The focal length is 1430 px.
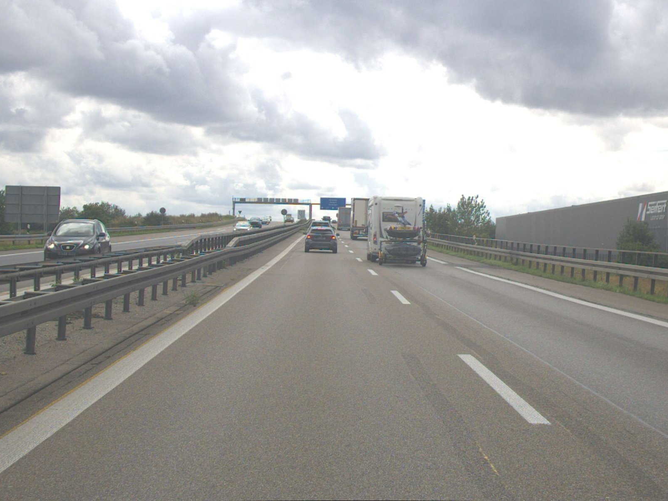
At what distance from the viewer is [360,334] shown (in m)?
20.2

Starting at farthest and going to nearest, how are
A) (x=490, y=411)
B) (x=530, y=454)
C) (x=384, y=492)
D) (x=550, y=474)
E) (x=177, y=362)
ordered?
(x=177, y=362) → (x=490, y=411) → (x=530, y=454) → (x=550, y=474) → (x=384, y=492)

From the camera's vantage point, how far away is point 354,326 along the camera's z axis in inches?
857

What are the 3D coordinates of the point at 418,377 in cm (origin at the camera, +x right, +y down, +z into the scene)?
(86, 128, 1455)

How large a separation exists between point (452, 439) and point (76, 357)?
727 cm

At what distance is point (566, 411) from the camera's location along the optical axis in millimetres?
11943

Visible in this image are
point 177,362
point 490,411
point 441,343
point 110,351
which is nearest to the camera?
point 490,411

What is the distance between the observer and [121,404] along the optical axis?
12192 millimetres

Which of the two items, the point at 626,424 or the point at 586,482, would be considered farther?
the point at 626,424

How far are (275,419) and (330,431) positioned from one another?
2.51ft

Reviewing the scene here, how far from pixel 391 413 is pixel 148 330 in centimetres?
944

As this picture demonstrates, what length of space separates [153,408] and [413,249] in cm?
4398

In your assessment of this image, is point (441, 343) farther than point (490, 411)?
Yes

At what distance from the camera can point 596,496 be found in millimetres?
8167

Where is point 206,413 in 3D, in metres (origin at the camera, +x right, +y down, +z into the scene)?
(-1.03, 1.30, 11.53)

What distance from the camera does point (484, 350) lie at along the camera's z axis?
1794cm

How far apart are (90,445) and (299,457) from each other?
1.50m

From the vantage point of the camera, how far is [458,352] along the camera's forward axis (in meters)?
17.4

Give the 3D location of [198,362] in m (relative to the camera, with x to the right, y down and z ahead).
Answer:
(-1.51, 1.23, 15.90)

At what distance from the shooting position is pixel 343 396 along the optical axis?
1286 cm

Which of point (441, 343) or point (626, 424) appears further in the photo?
point (441, 343)

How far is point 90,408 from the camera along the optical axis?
11.9 metres

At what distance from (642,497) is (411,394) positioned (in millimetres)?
4996
